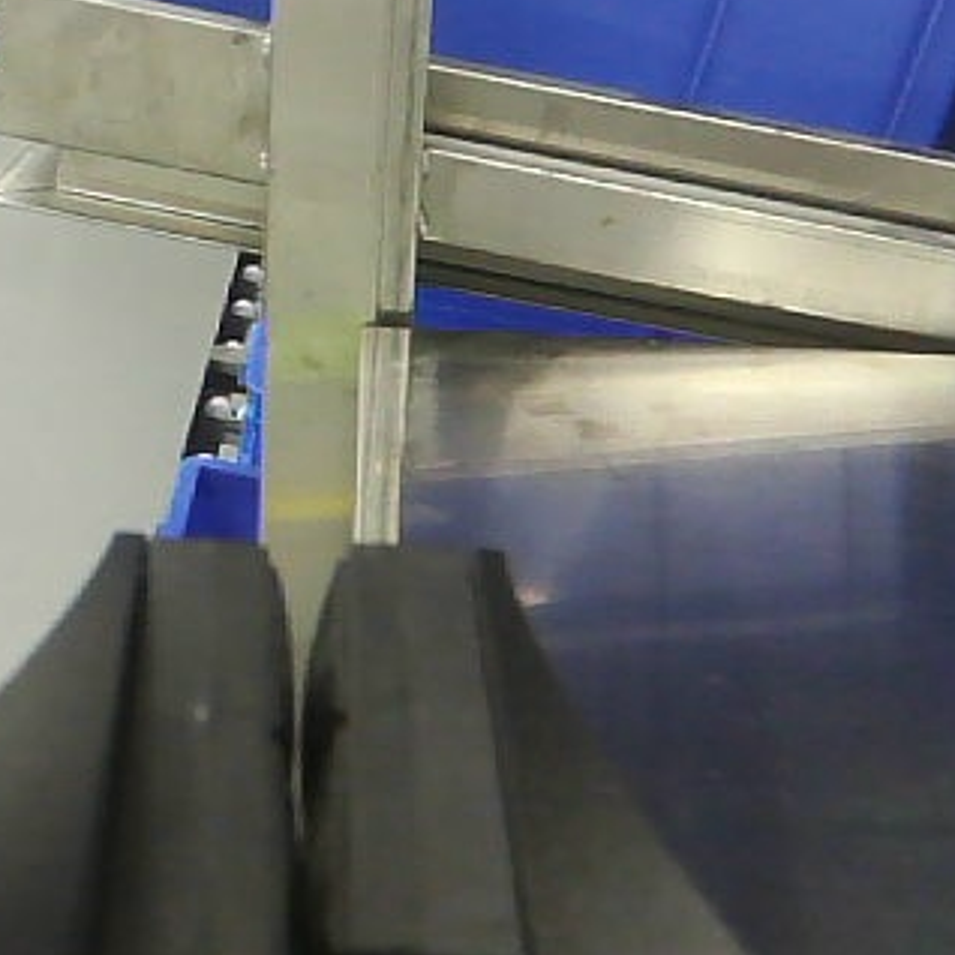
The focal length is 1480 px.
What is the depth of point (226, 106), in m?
0.642
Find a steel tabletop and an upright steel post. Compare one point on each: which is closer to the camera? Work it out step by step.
Steel tabletop: pixel (836, 659), depth ≈ 38.1 cm
Upright steel post: pixel (355, 85), depth ≈ 58.9 cm
Compare the depths: 38.1 < 58.9
Closer: steel tabletop
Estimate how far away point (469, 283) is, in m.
0.639
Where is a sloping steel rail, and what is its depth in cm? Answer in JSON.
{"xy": [776, 190], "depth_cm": 63.4}
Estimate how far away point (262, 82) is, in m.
0.632
